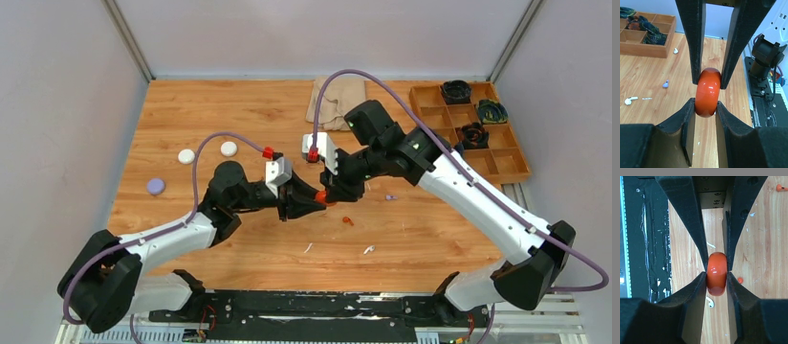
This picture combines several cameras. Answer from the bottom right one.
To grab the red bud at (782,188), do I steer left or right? right
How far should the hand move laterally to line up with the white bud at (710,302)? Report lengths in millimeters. 27 mm left
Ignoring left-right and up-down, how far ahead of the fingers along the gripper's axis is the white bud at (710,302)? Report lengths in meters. 0.072 m
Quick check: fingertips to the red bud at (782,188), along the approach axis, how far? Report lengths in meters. 0.283 m
